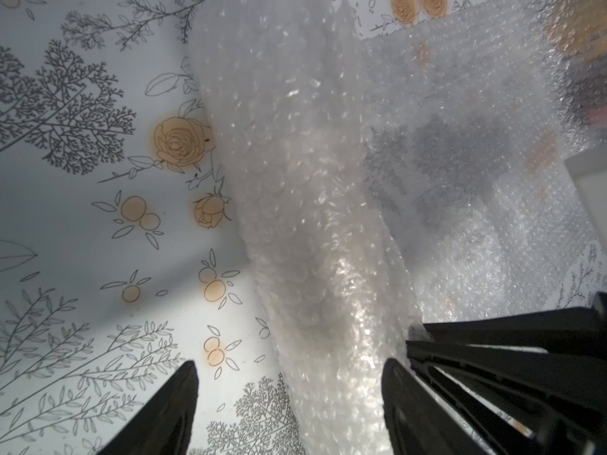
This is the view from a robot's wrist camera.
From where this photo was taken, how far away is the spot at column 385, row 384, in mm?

94 millimetres.

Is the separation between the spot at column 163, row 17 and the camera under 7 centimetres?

No.

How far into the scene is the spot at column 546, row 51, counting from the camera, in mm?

315 millimetres.

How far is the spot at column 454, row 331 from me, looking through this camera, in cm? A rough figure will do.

15 centimetres.

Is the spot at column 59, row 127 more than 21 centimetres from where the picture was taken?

No.

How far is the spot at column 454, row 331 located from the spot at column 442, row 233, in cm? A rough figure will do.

11 centimetres.

